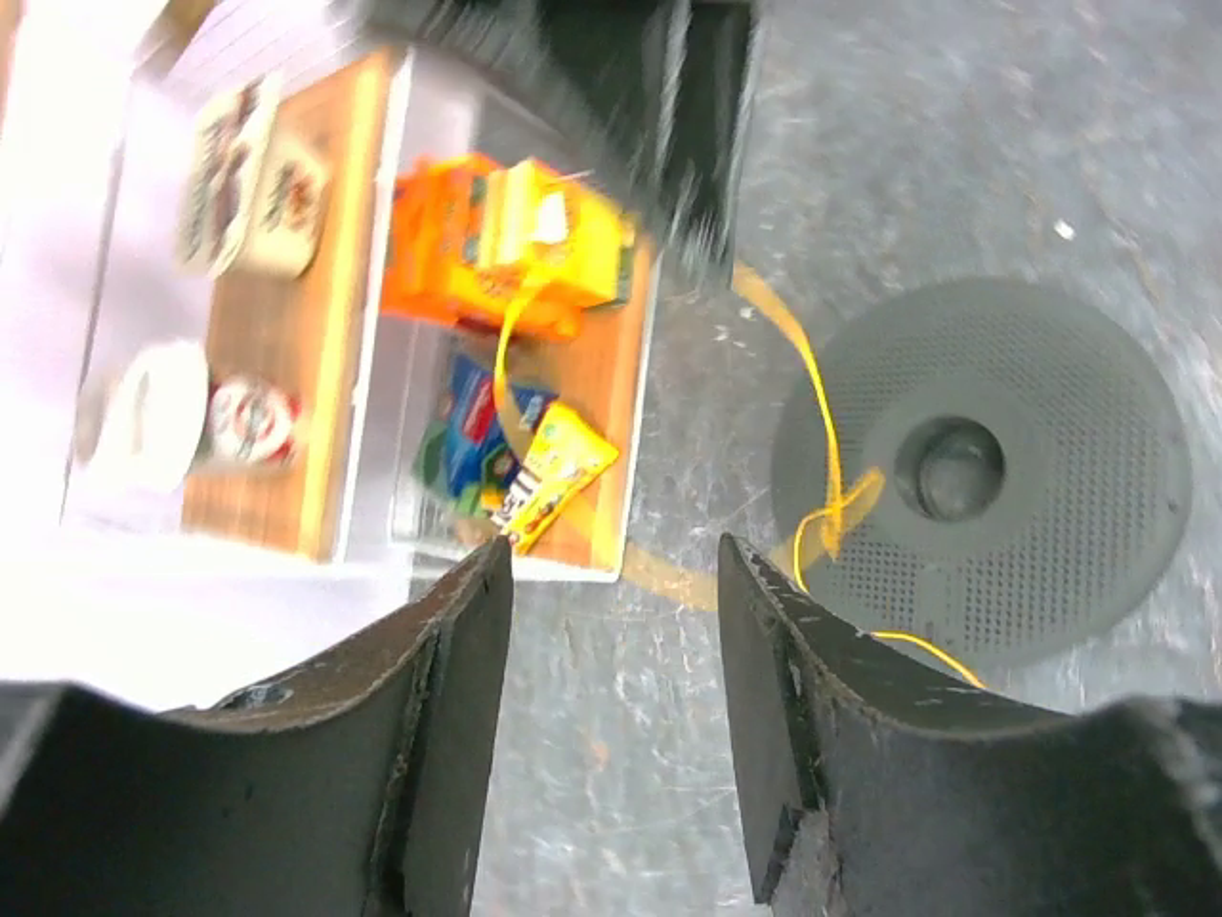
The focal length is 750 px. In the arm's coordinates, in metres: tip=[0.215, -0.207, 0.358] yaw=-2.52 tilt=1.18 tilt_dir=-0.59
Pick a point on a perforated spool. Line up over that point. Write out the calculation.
Perforated spool: pixel (1007, 583)
Where the gripper would land: (991, 578)
Error right in the image ≈ 0.007 m
Error up in the image ≈ -0.002 m
Image right, in the arm's axes = (cos(yaw), sin(yaw)) = (cos(-2.52), sin(-2.52)) = (-0.813, -0.582)
Image up, in the arm's axes = (-sin(yaw), cos(yaw)) = (0.582, -0.813)
Move = error right × image right + error up × image up = 0.007 × (-0.813, -0.582) + (-0.002) × (0.582, -0.813) = (-0.007, -0.002) m
Goal = tip + move = (0.215, -0.207) + (-0.007, -0.002) = (0.208, -0.209) m
Length of the move = √((-0.007)² + (-0.002)²) = 0.007 m
Lined up before the move (within 0.02 m)? 0.007 < 0.02, so yes
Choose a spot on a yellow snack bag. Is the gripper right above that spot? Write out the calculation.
Yellow snack bag: pixel (566, 457)
Where the gripper would land: (991, 578)
Error right in the image ≈ -0.305 m
Error up in the image ≈ 0.099 m
Image right, in the arm's axes = (cos(yaw), sin(yaw)) = (cos(-2.52), sin(-2.52)) = (-0.813, -0.582)
Image up, in the arm's axes = (-sin(yaw), cos(yaw)) = (0.582, -0.813)
Move = error right × image right + error up × image up = -0.305 × (-0.813, -0.582) + 0.099 × (0.582, -0.813) = (0.306, 0.097) m
Goal = tip + move = (0.215, -0.207) + (0.306, 0.097) = (0.521, -0.110) m
Length of the move = √(0.306² + 0.097²) = 0.321 m
Lined up (within 0.02 m)? 0.321 ≥ 0.02, so no
